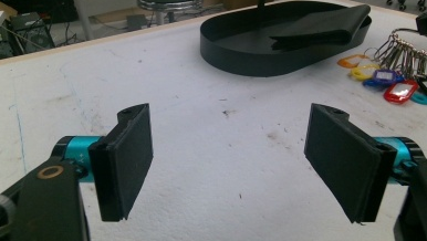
the white mat seen at [206, 130] camera distance: 217 mm.
pixel [389, 16] distance from lens: 482 mm.
point-to-point distance the white mat seen at [206, 130]–pixel [247, 96]: 68 mm.
nearer of pixel [287, 197] and pixel [220, 147]: Pixel [287, 197].
nearest pick (pixel [125, 21], pixel [111, 165]): Pixel [111, 165].
